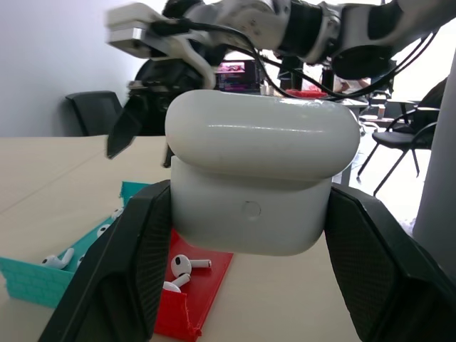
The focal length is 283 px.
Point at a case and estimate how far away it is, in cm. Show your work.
Pixel: (259, 178)
Opposite edges: (171, 166), (330, 182)
Size in the image = √((330 − 171)² + (182 − 166)²) = 160 px
Actual size ≈ 4.9 cm
Depth = focal length × actual size / size in the image = 283 × 4.9 / 160 = 8.7 cm
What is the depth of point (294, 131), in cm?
7.4
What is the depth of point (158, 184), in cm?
9.4
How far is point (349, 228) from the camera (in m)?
0.077
